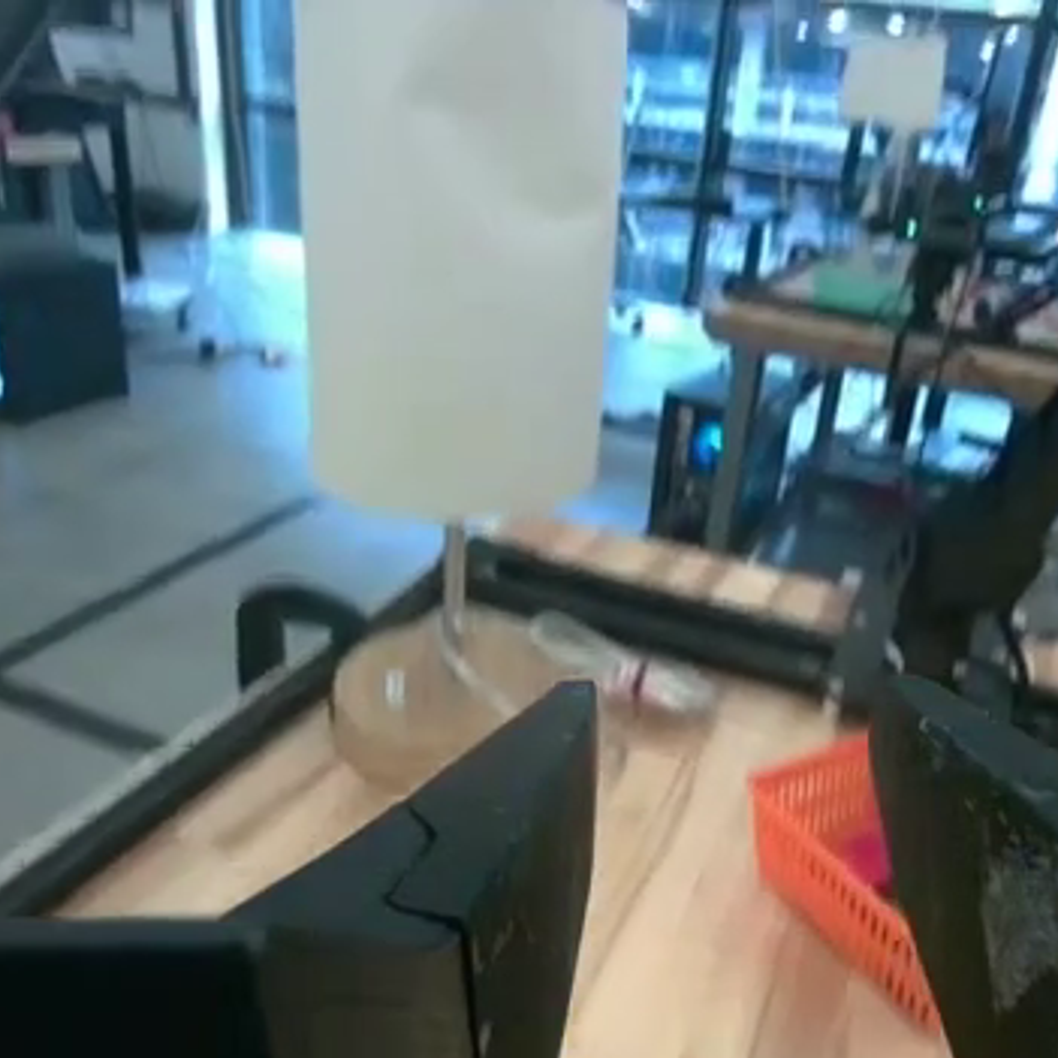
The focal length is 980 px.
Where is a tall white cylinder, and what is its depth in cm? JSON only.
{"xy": [459, 91], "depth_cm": 41.8}
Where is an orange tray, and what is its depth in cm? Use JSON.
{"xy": [815, 809], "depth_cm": 54.0}
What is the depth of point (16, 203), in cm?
346.8
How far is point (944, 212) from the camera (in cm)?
205.0
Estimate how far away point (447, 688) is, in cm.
60.0
